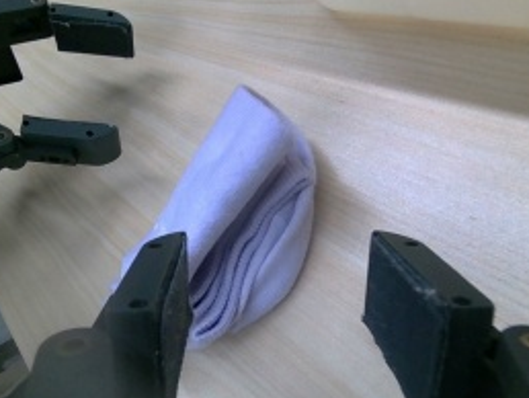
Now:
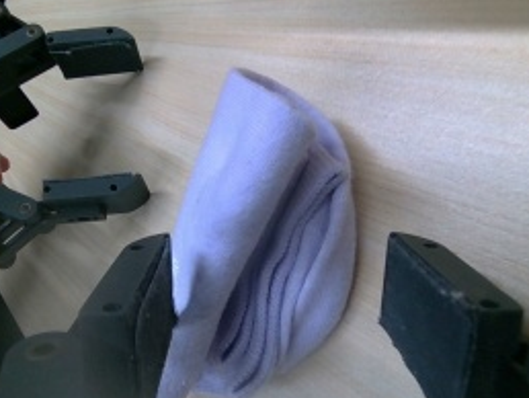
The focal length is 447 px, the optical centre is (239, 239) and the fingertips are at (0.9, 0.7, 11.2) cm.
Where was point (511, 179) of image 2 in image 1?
[427, 204]
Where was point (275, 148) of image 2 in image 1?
[263, 147]
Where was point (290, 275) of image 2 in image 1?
[256, 251]
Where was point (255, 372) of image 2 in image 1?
[215, 323]
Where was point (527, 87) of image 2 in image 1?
[448, 141]
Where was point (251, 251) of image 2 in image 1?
[230, 222]
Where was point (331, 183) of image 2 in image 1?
[299, 185]
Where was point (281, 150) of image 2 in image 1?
[267, 150]
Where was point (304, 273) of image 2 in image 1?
[267, 251]
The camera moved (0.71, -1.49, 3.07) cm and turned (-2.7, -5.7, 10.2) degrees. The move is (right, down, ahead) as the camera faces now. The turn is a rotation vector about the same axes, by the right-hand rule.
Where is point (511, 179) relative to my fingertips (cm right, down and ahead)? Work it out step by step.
Match in image 1: (427, 204)
Lens distortion: small
Without the rotation = (427, 204) rotated by (2.7, 5.7, -10.2) degrees = (471, 142)
Disparity in x = 471 − 511 = -40 px
Pixels from centre = 471 − 239 = 232 px
Depth = (focal length × move right − pixels from centre × move ahead) ÷ disparity = (447 × 0.71 − 232 × 3.07) ÷ (-40) = (317.37 − 712.24) ÷ (-40) = -394.87 ÷ (-40) = 9.9 cm
Right of the camera = (x − centre x) × depth ÷ focal length = (511 − 239) × 9.9 ÷ 447 = 6.0 cm
Down from the camera = (y − centre y) × depth ÷ focal length = (179 − 239) × 9.9 ÷ 447 = -1.3 cm
Offset = (right, down, depth) − fingertips = (6.0, -1.3, 9.9) − (0.9, 0.7, 11.2) = (5.1, -2.0, -1.3) cm
Between the fingers? no
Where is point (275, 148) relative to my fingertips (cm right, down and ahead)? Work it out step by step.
Match in image 1: (263, 147)
Lens distortion: small
Without the rotation = (263, 147) rotated by (2.7, 5.7, -10.2) degrees = (289, 117)
Disparity in y = 117 − 148 = -31 px
Pixels from centre = 117 − 239 = -122 px
Depth = (focal length × move down − pixels from centre × move ahead) ÷ disparity = (447 × (-1.49) − (-122) × 3.07) ÷ (-31) = (-666.03 − (-374.54)) ÷ (-31) = -291.49 ÷ (-31) = 9.4 cm
Right of the camera = (x − centre x) × depth ÷ focal length = (275 − 239) × 9.4 ÷ 447 = 0.8 cm
Down from the camera = (y − centre y) × depth ÷ focal length = (148 − 239) × 9.4 ÷ 447 = -1.9 cm
Offset = (right, down, depth) − fingertips = (0.8, -1.9, 9.4) − (0.9, 0.7, 11.2) = (-0.1, -2.6, -1.8) cm
Between the fingers? no
